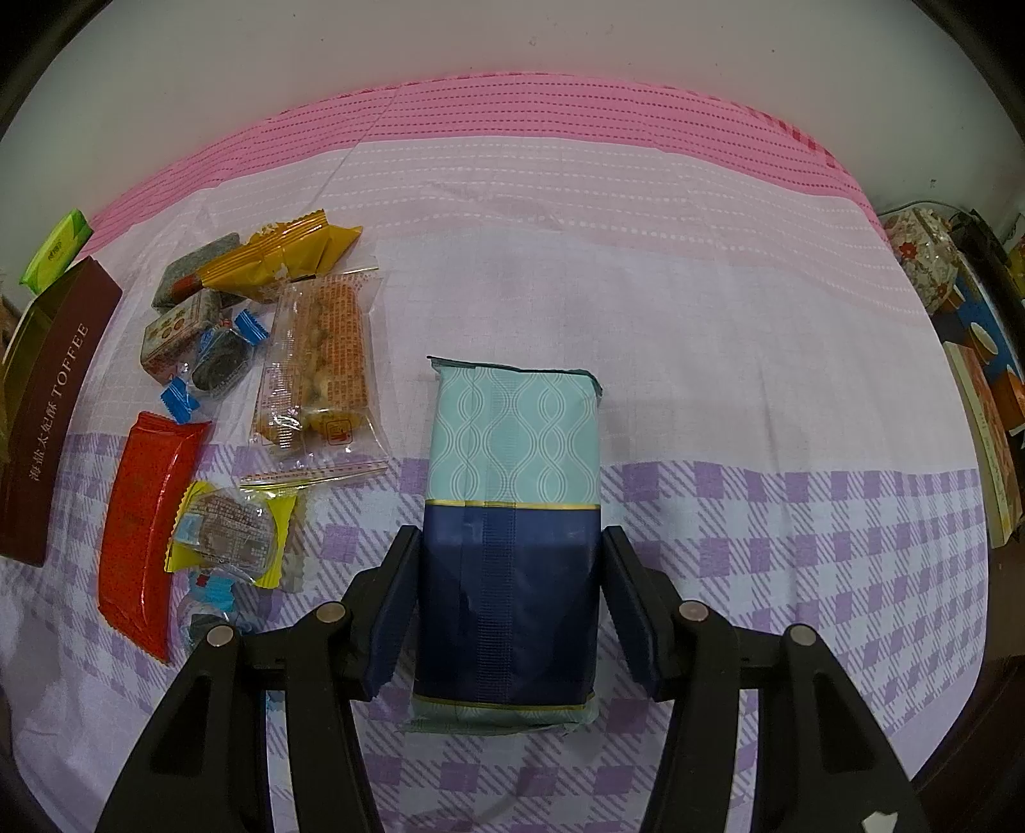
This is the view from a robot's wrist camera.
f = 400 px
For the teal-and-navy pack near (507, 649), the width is 49 mm.
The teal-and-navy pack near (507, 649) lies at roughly 96 mm from the camera.
